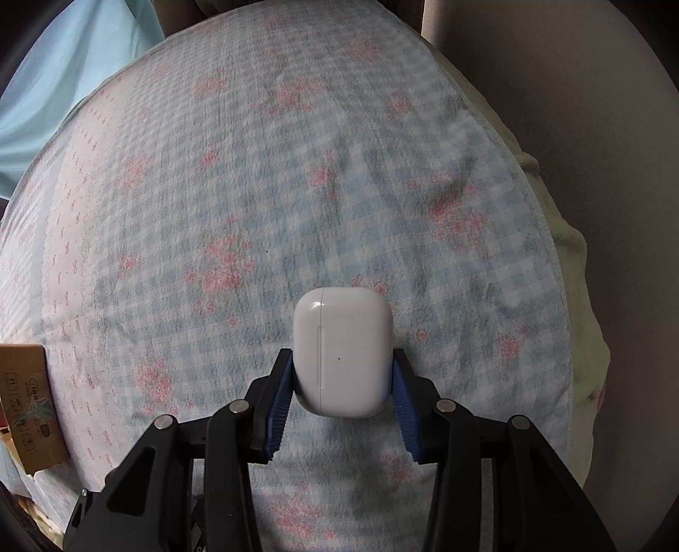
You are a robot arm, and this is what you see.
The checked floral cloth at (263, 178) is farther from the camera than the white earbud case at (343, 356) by 63 mm.
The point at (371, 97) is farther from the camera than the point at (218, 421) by 106 mm.
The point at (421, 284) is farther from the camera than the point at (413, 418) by 73 mm.
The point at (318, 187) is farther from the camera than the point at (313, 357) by 57 mm.
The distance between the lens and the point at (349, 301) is 107 mm.
